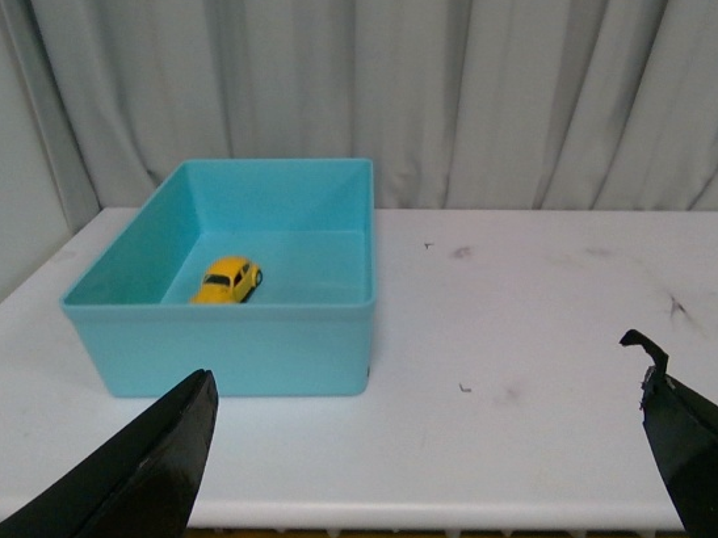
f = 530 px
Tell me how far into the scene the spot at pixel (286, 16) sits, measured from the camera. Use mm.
Its depth is about 570 millimeters.

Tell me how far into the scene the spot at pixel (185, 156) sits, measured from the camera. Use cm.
The spot at pixel (185, 156) sits about 65.9 centimeters away.

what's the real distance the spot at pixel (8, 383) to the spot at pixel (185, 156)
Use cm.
Somewhere around 32.3 centimeters.

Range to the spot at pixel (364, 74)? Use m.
About 0.602 meters from the camera.

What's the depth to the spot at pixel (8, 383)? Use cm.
It's 46.3 centimeters away.

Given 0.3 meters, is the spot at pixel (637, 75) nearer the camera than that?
no

